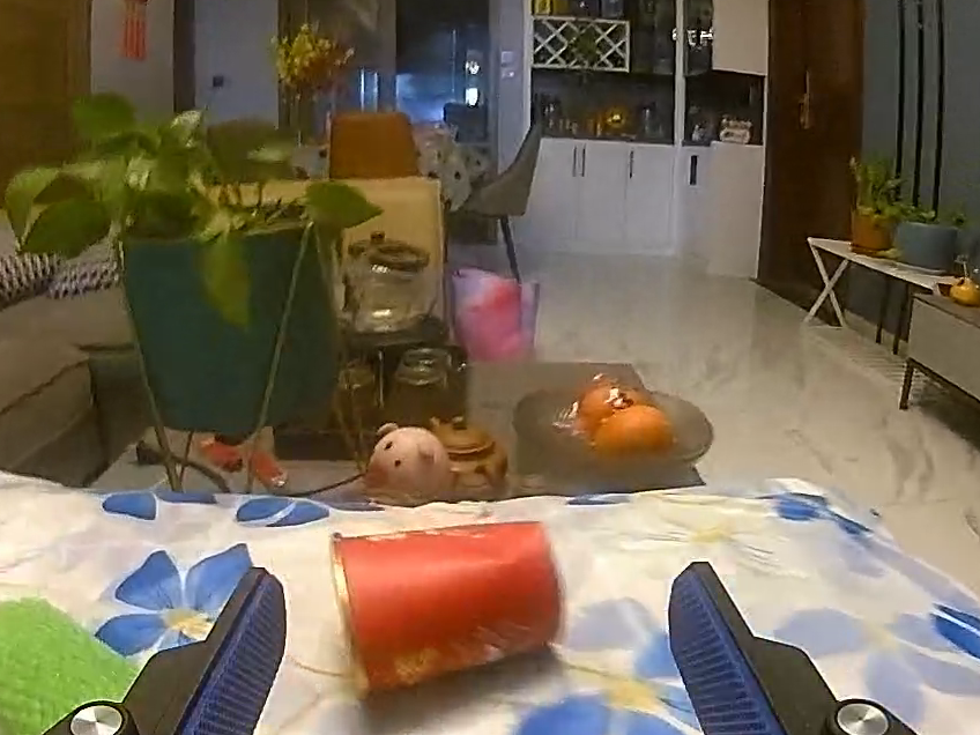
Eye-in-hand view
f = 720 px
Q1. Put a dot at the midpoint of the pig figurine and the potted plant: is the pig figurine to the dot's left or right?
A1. right

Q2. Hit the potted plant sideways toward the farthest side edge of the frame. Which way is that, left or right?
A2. right

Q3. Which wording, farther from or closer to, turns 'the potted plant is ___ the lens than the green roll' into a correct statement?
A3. farther from

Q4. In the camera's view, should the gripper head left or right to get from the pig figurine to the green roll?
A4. left

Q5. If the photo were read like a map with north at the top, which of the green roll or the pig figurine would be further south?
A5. the green roll

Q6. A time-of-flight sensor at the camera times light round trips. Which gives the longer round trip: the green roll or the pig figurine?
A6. the pig figurine

